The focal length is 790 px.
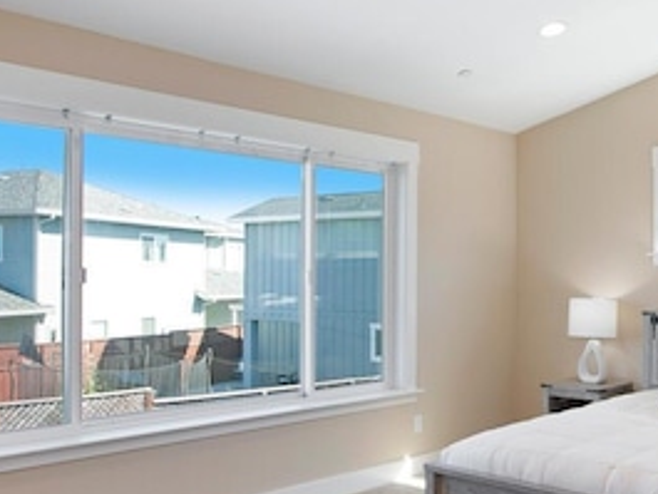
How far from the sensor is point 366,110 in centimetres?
487

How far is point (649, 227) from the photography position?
4.86m

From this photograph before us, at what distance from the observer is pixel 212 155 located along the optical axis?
14.6 feet

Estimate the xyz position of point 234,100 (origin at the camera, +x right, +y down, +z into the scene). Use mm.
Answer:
(-456, -757, 4342)

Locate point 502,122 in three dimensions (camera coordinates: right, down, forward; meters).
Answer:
(1.24, -0.88, 5.49)

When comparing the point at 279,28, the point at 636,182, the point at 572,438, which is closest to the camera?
the point at 572,438

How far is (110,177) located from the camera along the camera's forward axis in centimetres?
411

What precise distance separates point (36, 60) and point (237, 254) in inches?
54.5

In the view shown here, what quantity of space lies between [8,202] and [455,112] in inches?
107

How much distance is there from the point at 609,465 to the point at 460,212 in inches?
110

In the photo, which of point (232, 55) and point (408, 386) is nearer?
point (232, 55)

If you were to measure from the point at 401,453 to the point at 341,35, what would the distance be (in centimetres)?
258

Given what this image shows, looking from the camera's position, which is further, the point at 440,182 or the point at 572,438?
the point at 440,182

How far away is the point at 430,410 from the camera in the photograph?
16.9ft

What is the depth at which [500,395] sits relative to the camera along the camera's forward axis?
5591 millimetres

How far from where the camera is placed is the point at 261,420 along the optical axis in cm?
434

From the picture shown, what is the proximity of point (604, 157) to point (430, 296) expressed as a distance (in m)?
1.52

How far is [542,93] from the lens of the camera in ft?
16.5

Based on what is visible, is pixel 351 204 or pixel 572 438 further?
pixel 351 204

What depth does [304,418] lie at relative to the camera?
452cm

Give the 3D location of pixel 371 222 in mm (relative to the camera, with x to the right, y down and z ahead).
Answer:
(288, -155, 5073)

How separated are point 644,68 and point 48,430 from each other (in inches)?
153

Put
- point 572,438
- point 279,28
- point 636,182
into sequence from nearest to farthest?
point 572,438 → point 279,28 → point 636,182
